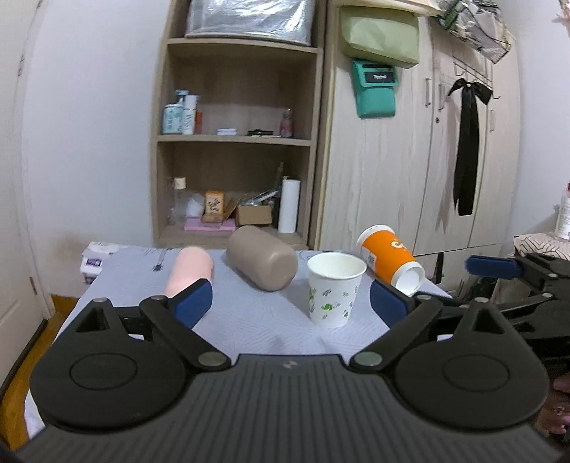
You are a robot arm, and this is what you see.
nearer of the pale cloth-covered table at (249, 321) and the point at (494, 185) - The pale cloth-covered table at (249, 321).
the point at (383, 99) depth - 703 millimetres.
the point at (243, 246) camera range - 406 millimetres.
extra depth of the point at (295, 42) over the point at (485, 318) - 605 millimetres.
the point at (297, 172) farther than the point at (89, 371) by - 883 millimetres.
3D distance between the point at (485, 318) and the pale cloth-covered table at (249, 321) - 292 millimetres.
